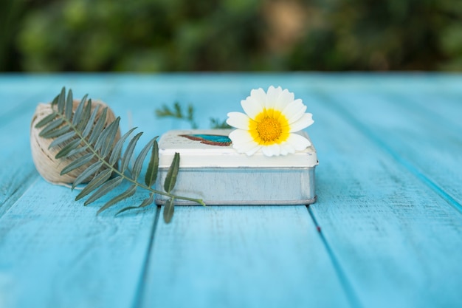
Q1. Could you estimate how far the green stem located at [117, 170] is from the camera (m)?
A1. 0.549 m

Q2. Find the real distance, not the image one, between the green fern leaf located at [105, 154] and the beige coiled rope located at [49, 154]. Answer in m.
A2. 0.044 m

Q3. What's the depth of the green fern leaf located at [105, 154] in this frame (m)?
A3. 0.523 m

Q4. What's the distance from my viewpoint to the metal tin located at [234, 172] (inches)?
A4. 19.9 in

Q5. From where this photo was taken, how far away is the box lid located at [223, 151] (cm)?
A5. 50.2 cm

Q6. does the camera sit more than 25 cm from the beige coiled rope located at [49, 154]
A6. Yep

